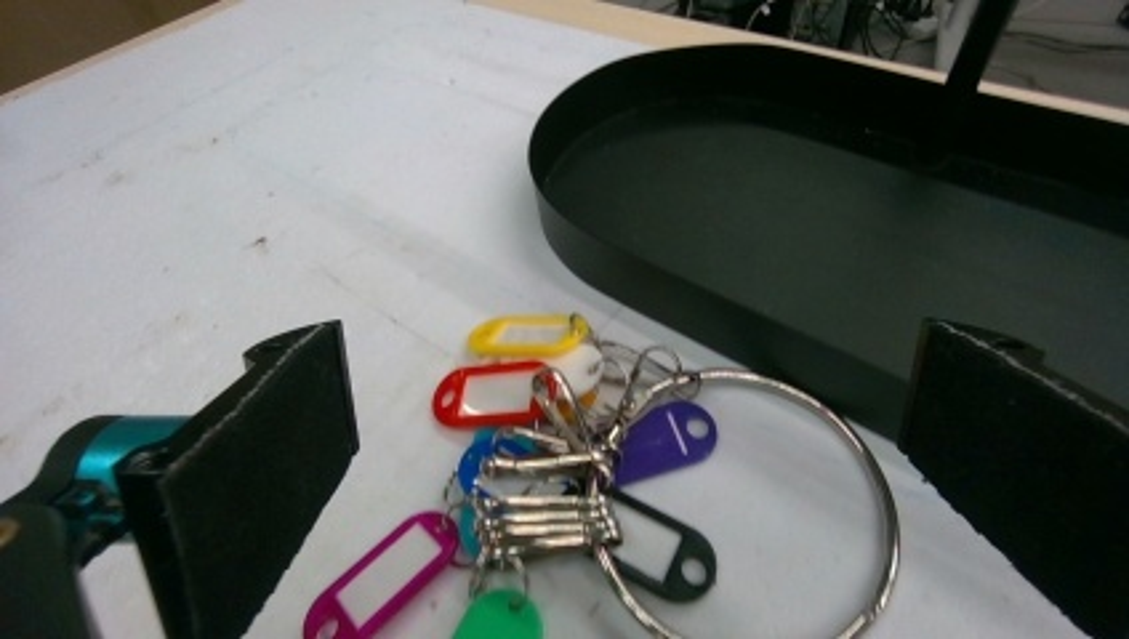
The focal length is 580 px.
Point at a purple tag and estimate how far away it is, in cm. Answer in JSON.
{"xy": [672, 435], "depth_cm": 18.2}
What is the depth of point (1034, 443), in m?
0.070
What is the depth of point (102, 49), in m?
1.441
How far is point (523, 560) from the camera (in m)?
0.164
